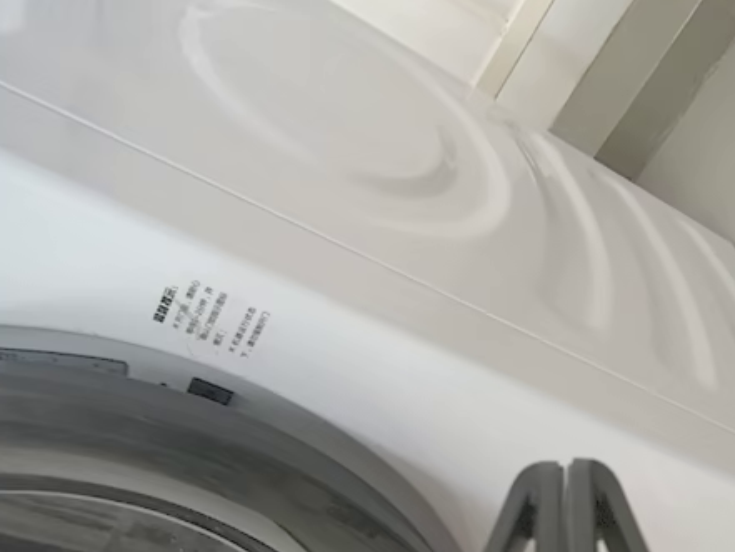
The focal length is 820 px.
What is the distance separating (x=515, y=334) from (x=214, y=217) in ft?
0.543

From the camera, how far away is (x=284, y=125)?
511 millimetres

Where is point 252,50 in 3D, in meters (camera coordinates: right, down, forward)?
(-0.071, -0.145, 0.573)

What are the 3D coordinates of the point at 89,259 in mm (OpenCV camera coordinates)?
(-119, -6, 393)

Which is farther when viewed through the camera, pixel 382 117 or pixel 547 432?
pixel 382 117

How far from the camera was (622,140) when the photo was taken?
1107mm

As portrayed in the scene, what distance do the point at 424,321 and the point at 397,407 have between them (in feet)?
0.153

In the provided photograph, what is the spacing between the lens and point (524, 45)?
44.96 inches

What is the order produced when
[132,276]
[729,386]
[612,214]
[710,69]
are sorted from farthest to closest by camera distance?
1. [710,69]
2. [612,214]
3. [729,386]
4. [132,276]

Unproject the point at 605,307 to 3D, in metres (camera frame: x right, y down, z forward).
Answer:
(0.158, 0.021, 0.529)

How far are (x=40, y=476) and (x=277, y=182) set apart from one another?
0.186m

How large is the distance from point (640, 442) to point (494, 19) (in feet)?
3.014

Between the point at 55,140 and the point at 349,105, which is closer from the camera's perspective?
the point at 55,140

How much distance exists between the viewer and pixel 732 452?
454 millimetres

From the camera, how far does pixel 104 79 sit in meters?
0.454

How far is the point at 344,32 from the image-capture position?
27.63 inches

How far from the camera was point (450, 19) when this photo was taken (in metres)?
1.226

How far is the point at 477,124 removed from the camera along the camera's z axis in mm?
692

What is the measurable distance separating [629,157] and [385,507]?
833 mm

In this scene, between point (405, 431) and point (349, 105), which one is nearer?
point (405, 431)

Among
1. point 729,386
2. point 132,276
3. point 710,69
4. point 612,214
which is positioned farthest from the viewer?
point 710,69

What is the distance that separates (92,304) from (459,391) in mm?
174

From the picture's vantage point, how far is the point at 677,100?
107.2 cm
